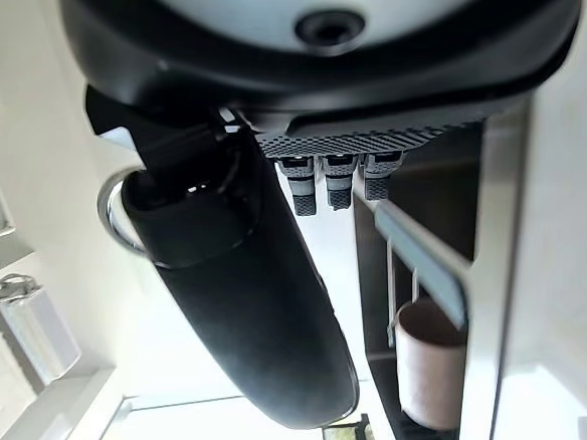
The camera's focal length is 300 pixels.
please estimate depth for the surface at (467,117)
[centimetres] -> 6.1
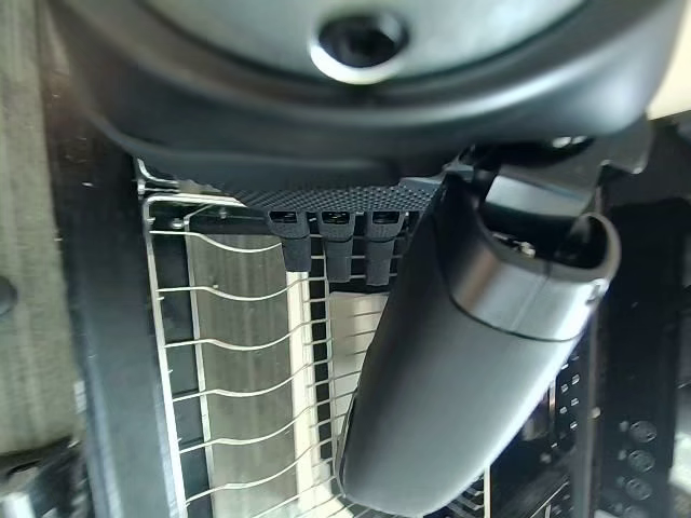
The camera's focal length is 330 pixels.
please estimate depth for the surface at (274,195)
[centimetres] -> 8.9
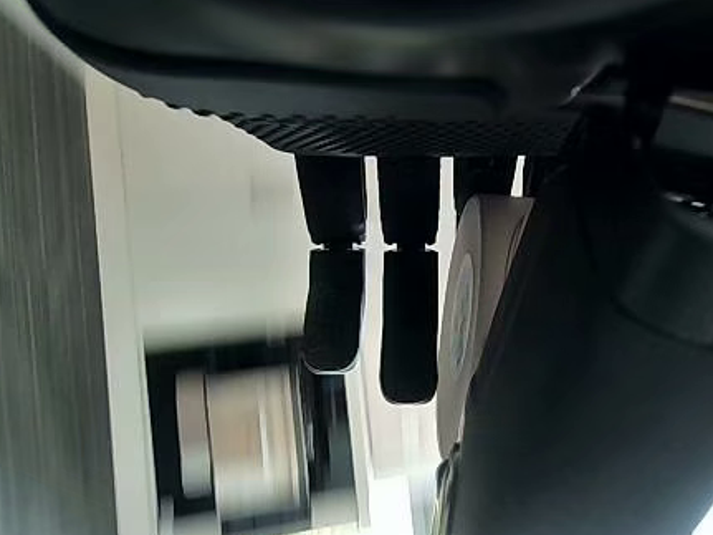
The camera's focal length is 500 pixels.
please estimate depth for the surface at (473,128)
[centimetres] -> 7.9
